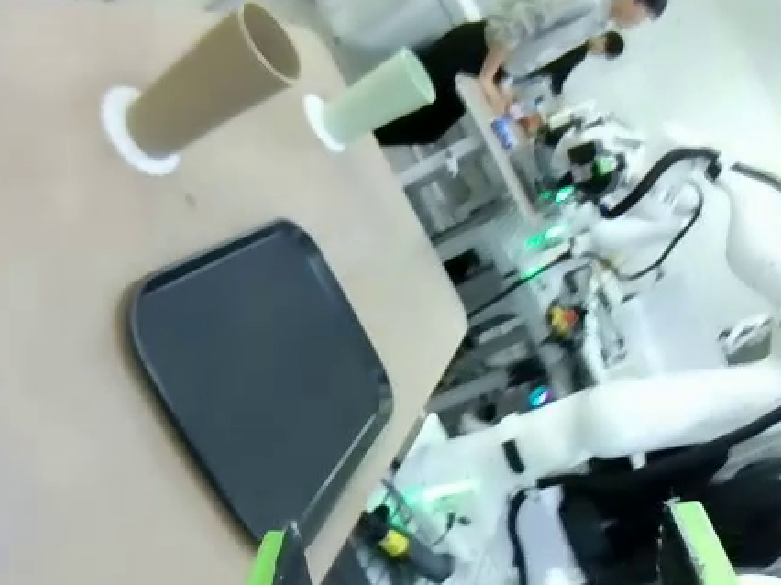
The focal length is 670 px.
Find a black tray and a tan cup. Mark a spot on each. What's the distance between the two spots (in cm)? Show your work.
Black tray: pixel (263, 367), depth ≈ 60.9 cm
Tan cup: pixel (242, 61), depth ≈ 50.5 cm
Difference in the image plane ≈ 25.9 cm
Depth difference = 60.9 − 50.5 = 10.4 cm
Total distance = √(difference in the image plane² + depth difference²) = √(25.9² + 10.4²) = 27.9 cm
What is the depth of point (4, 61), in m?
0.44
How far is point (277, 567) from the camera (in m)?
0.11
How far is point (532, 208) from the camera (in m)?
2.31
